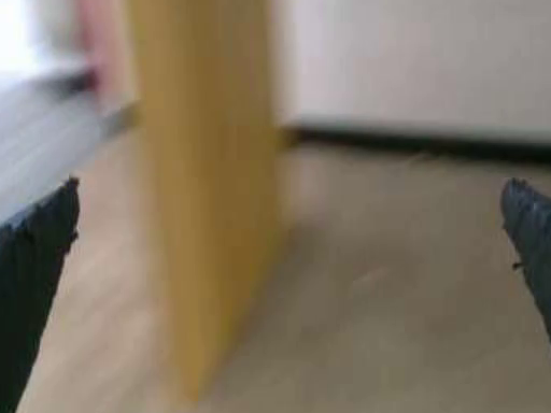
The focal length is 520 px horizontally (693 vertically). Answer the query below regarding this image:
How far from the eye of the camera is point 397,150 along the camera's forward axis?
3.664ft

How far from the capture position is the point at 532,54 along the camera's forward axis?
0.971 meters

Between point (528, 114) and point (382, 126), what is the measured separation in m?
0.277

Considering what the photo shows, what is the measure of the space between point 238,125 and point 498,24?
0.562 m

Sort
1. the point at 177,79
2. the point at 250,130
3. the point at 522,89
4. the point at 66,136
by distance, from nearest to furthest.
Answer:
the point at 177,79 → the point at 250,130 → the point at 522,89 → the point at 66,136

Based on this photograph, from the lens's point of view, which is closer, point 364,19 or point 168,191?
point 168,191

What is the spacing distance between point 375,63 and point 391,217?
282mm

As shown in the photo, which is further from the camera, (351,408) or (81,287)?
(81,287)

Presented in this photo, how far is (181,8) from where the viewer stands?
0.554 metres

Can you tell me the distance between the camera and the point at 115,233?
98.7 centimetres

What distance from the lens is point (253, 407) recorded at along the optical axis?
64.7 cm

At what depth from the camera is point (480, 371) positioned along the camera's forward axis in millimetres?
656

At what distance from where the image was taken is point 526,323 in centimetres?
71.0

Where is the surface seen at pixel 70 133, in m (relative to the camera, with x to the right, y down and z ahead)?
(-0.568, -0.151, 1.408)

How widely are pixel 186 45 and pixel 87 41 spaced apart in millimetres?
1157

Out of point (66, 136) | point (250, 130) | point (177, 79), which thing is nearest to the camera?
point (177, 79)

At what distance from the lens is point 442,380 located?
25.58 inches

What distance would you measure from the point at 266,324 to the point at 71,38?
1150 mm

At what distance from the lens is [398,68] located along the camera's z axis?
3.510ft

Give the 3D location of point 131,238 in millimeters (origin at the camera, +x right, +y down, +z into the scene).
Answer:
(-272, 45, 968)

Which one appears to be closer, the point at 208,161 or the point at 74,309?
the point at 208,161

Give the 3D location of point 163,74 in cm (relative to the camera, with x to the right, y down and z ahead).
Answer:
(-11.7, -10.3, 53.4)

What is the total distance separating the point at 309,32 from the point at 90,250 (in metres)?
0.563
